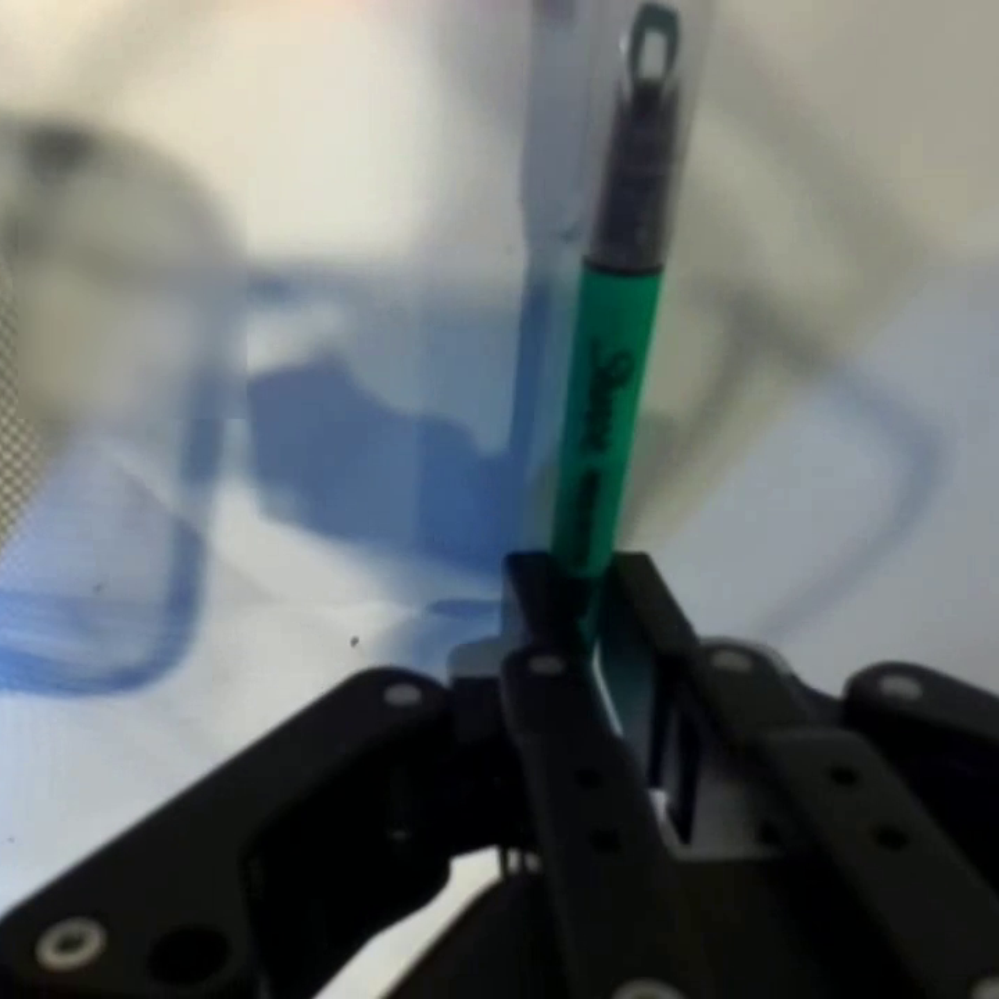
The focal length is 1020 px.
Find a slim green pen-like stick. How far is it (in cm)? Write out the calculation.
Position in the image: (611, 401)
Edge pixels: (577, 301), (657, 313)
Span in the image = sqrt((657 - 577)**2 + (313 - 301)**2) = 81 px
Actual span ~ 1.1 cm
Depth = focal length * actual span / span in the image = 1020 * 1.1 / 81 = 13.9 cm
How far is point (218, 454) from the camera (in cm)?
15.7
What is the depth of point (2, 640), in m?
0.18
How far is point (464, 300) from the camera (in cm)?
14.4
